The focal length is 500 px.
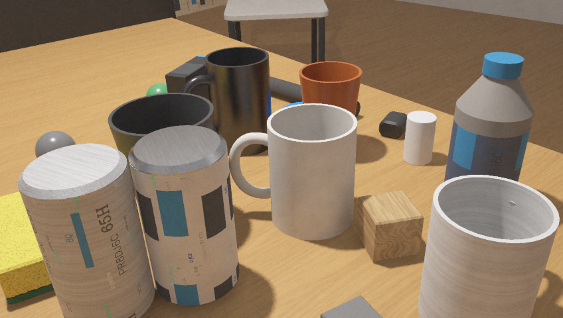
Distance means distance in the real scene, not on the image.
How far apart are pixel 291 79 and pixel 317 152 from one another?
1.322ft

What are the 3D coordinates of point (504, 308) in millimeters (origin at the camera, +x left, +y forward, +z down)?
(-136, 303, 91)

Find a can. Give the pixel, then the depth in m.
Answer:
[186, 212], 0.324 m

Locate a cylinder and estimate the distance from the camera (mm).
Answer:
[419,138], 520 mm

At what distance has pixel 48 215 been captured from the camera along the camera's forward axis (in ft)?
0.97

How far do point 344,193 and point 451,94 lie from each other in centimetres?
216.3

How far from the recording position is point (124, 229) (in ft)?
1.06

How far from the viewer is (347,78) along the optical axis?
1.814 feet

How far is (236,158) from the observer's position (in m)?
0.44

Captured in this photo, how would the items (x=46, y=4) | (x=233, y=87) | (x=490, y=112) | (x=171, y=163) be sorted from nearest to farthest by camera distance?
1. (x=171, y=163)
2. (x=490, y=112)
3. (x=233, y=87)
4. (x=46, y=4)

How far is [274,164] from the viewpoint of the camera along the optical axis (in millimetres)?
416

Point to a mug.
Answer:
[238, 93]

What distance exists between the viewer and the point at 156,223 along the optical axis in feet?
1.09

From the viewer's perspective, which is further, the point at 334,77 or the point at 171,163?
the point at 334,77

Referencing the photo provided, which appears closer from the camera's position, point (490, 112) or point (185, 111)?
point (490, 112)

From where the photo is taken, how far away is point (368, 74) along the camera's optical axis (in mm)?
2688

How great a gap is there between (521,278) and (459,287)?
1.39 inches

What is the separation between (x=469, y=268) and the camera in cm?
29.6

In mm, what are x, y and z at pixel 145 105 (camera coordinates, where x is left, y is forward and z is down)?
(120, 439, -48)

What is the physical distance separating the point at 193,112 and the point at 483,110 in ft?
0.81
